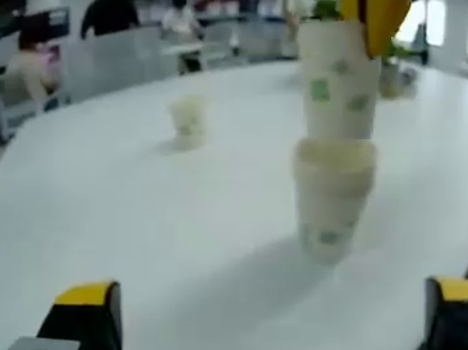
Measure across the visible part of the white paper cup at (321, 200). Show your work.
Real span ≈ 5.7 cm
Edges: (297, 200), (365, 200)
Span in the image = 365 - 297 = 68 px
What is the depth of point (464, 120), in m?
0.631
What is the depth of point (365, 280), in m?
0.225
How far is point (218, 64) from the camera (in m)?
2.788
